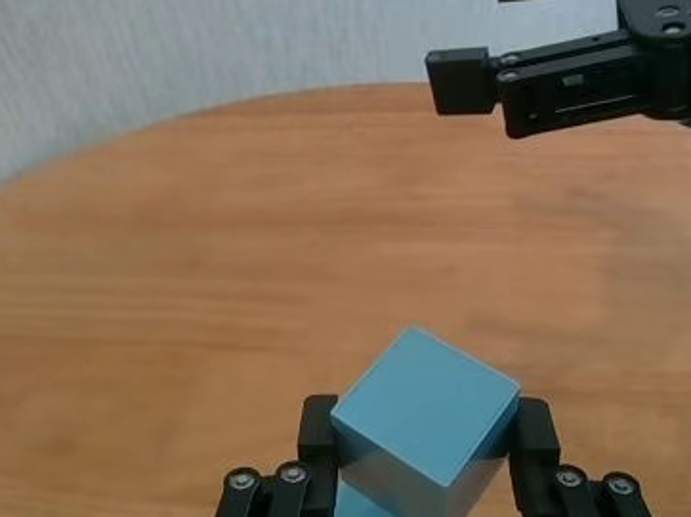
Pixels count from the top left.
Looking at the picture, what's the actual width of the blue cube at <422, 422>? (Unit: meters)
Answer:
0.036 m.
